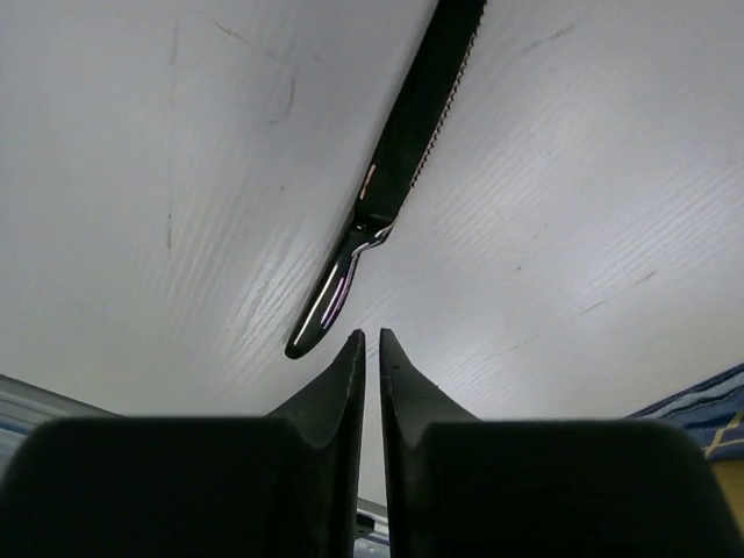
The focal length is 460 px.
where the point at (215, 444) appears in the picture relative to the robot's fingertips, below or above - below
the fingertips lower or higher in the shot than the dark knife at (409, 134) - lower
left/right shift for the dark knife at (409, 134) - right 0.014 meters
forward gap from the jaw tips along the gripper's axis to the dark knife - 0.062 meters
